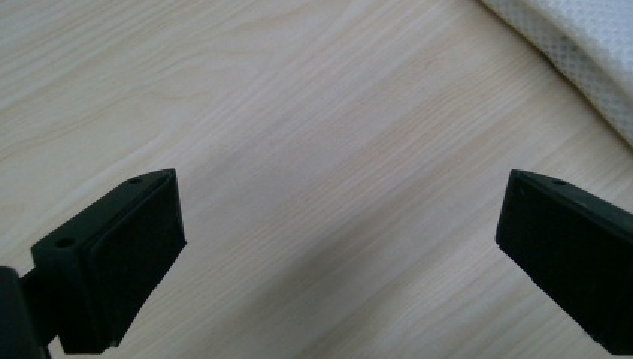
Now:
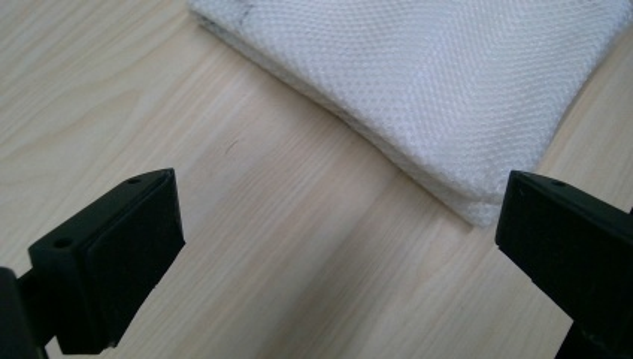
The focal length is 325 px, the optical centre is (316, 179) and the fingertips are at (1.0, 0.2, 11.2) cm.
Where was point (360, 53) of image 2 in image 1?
out of view
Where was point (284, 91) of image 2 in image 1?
[490, 22]
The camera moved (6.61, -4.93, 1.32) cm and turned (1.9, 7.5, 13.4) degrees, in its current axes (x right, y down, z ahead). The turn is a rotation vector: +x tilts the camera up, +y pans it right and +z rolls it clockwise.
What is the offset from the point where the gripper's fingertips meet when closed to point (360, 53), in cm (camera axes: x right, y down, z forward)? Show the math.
Same point in image 1: out of view, so can't triangulate
Depth ≈ 16.4 cm
Right of the camera = (x − centre x) × depth / focal length = (360 − 316) × 16.4 / 325 = 2.2 cm
Down from the camera = (y − centre y) × depth / focal length = (53 − 179) × 16.4 / 325 = -6.4 cm
Offset = (right, down, depth) − fingertips = (2.2, -6.4, 16.4) − (1.0, 0.2, 11.2) = (1.2, -6.6, 5.2) cm
Between the fingers? no
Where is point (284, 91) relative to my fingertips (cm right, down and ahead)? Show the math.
Same point in image 1: (490, 22)
Lens distortion: small
Without the rotation = (490, 22) rotated by (-1.9, -7.5, -13.4) degrees = (400, 14)
Shift in x = 400 − 284 = 116 px
Pixels from centre = 400 − 316 = 84 px
Depth = (focal length × move right − pixels from centre × move ahead) / shift = (325 × 6.61 − 84 × 1.32) / 116 = (2148.25 − 110.88) / 116 = 2037.37 / 116 = 17.6 cm
Right of the camera = (x − centre x) × depth / focal length = (284 − 316) × 17.6 / 325 = -1.7 cm
Down from the camera = (y − centre y) × depth / focal length = (91 − 179) × 17.6 / 325 = -4.8 cm
Offset = (right, down, depth) − fingertips = (-1.7, -4.8, 17.6) − (1.0, 0.2, 11.2) = (-2.7, -5.0, 6.4) cm
Between the fingers? no
